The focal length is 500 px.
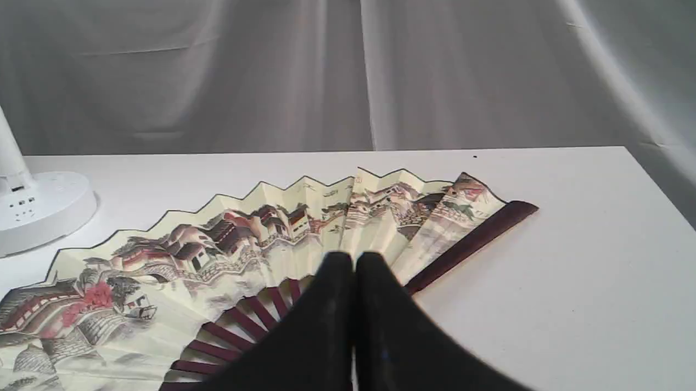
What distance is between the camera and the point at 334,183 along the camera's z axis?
24.12 inches

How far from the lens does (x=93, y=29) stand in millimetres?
1407

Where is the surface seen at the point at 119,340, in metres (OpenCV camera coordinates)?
(-0.179, 0.114, 0.403)

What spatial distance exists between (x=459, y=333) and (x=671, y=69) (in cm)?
113.2

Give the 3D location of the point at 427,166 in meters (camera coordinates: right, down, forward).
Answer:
(0.101, -0.037, 0.635)

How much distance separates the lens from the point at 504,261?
0.46 metres

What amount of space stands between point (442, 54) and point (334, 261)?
1161 mm

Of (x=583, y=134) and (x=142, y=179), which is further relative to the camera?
(x=583, y=134)

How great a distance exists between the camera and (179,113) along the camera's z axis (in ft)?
4.77

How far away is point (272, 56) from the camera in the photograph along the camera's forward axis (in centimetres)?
125.4

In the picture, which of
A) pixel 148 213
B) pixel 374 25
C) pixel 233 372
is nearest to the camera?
pixel 233 372

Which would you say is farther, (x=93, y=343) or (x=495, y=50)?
(x=495, y=50)

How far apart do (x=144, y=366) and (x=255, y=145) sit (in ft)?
3.45

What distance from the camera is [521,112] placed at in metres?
1.25

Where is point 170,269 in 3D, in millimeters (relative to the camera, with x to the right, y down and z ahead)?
(-167, 69, 478)

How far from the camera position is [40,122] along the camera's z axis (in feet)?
5.19

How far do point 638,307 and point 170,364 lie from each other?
0.36 meters

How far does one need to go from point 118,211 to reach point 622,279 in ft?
1.75

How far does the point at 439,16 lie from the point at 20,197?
927 mm

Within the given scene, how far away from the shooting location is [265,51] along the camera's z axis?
1.26 meters

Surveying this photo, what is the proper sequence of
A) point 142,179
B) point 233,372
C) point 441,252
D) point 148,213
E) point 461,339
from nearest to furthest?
point 233,372
point 461,339
point 441,252
point 148,213
point 142,179

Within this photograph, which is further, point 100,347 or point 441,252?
point 441,252

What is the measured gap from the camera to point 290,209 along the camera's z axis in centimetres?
55.7
